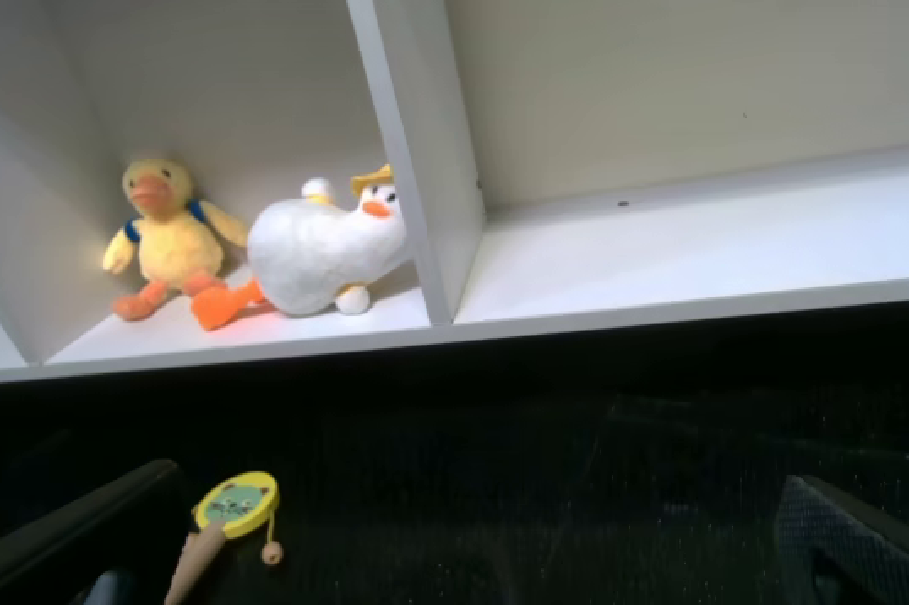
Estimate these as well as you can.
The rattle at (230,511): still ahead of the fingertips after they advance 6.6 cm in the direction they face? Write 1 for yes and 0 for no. 1
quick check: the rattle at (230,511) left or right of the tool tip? Left.
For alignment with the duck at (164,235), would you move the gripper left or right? Left.
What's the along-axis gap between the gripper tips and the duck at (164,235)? Around 29.9 cm.
